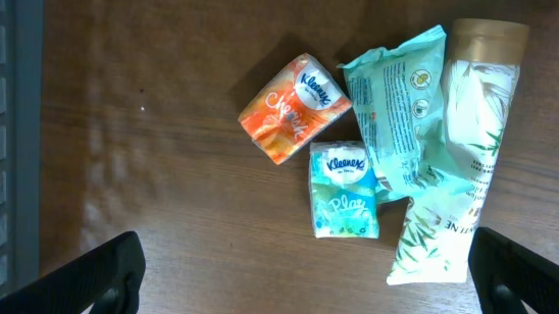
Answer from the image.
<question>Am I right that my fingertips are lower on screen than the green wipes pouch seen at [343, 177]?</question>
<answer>yes</answer>
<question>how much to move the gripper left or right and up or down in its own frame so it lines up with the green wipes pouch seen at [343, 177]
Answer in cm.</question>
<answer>right 2.6 cm, down 7.1 cm</answer>
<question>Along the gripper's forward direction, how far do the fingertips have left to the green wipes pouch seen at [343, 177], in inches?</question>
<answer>5.5 in</answer>
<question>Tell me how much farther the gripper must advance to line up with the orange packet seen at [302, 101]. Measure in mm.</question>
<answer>163 mm</answer>
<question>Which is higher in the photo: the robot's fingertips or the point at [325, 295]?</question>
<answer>the robot's fingertips</answer>
